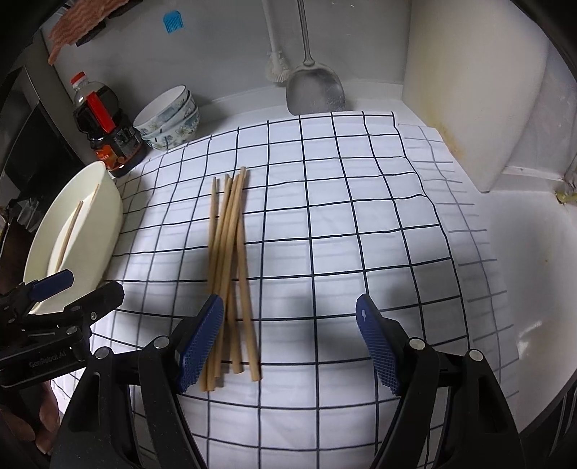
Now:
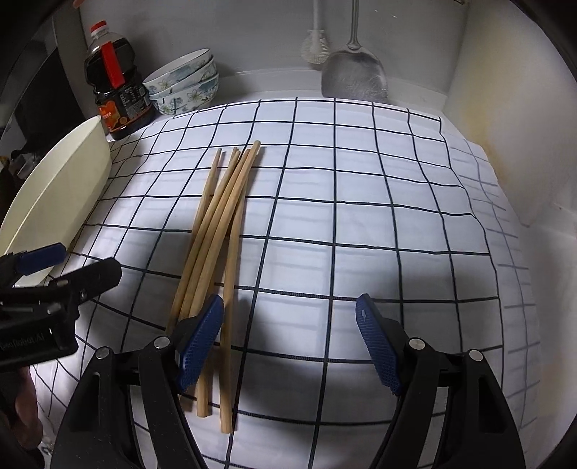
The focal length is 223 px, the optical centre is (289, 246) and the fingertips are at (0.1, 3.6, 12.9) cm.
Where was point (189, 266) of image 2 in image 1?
[212, 271]
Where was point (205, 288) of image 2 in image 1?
[226, 284]
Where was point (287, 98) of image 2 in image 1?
[260, 122]
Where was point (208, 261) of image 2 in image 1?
[225, 265]
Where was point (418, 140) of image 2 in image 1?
[374, 138]
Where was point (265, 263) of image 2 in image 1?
[264, 260]
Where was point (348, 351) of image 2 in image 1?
[332, 309]
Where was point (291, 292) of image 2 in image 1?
[285, 276]
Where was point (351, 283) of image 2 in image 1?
[327, 263]
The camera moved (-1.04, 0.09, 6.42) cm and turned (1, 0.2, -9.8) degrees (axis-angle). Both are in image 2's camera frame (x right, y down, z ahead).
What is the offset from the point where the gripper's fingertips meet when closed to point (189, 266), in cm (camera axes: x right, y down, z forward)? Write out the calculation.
Same point in image 1: (212, 271)
Lens distortion: too large to triangulate
Estimated depth ~ 14.0 cm
Right of the camera ~ -6.8 cm
Down from the camera ~ 1.3 cm
Offset = (right, down, depth) - fingertips = (-6.8, 1.3, 14.0) - (0.1, 3.6, 12.9) = (-6.9, -2.3, 1.1) cm
Is that point where the fingertips would close? no
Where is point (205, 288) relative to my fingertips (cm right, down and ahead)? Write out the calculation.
Same point in image 1: (226, 284)
Lens distortion: too large to triangulate
Estimated depth ~ 13.0 cm
Right of the camera ~ -5.3 cm
Down from the camera ~ 2.6 cm
Offset = (right, down, depth) - fingertips = (-5.3, 2.6, 13.0) - (0.1, 3.6, 12.9) = (-5.4, -1.0, 0.1) cm
Is that point where the fingertips would close? no
